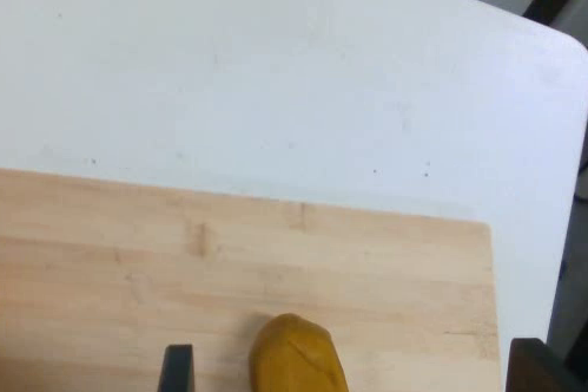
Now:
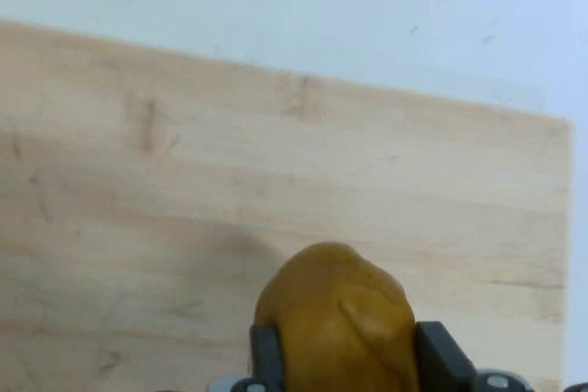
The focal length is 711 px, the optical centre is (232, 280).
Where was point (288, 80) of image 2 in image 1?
[291, 207]
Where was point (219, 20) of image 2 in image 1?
[243, 173]
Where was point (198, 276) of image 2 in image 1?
[239, 335]
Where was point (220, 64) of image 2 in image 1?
[246, 199]
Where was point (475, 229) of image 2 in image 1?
[428, 298]
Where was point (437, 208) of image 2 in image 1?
[400, 284]
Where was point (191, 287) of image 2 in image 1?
[235, 342]
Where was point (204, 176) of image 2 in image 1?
[239, 270]
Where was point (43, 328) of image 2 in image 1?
[138, 373]
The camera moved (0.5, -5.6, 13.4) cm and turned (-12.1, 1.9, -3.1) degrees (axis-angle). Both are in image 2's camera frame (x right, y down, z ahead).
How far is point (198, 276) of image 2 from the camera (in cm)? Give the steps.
Match in image 1: (239, 335)
Lens distortion: small
Without the rotation = (239, 335) rotated by (12.1, -1.9, 3.1) degrees = (216, 184)
Parallax in y = 184 - 276 = -92 px
Pixels from centre = 184 - 280 = -96 px
Depth = (focal length * move down - pixels from centre * move ahead) / parallax = (711 * (-5.6) - (-96) * 13.4) / (-92) = (-3981.6 - (-1286.4)) / (-92) = -2695.2 / (-92) = 29.3 cm
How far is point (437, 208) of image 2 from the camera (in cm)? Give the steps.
Match in image 1: (400, 284)
Lens distortion: small
Without the rotation = (400, 284) rotated by (12.1, -1.9, 3.1) degrees = (382, 141)
Parallax in y = 141 - 208 = -67 px
Pixels from centre = 141 - 280 = -139 px
Depth = (focal length * move down - pixels from centre * move ahead) / parallax = (711 * (-5.6) - (-139) * 13.4) / (-67) = (-3981.6 - (-1862.6)) / (-67) = -2119 / (-67) = 31.6 cm
